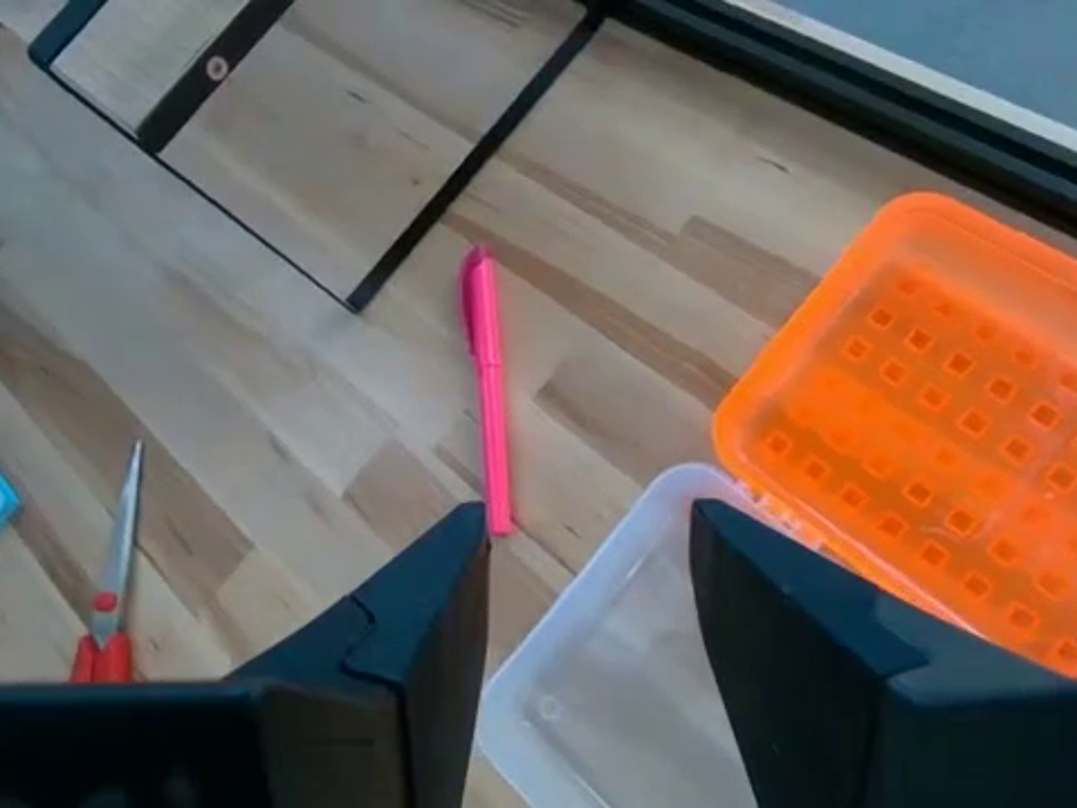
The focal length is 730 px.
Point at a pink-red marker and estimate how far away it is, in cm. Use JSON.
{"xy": [476, 277], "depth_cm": 34.8}
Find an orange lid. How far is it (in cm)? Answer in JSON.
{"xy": [974, 414], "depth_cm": 28.2}
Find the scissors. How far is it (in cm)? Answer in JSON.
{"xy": [102, 654], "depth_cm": 34.2}
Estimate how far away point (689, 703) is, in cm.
28.4
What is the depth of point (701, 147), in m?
0.350
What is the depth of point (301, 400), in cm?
36.3
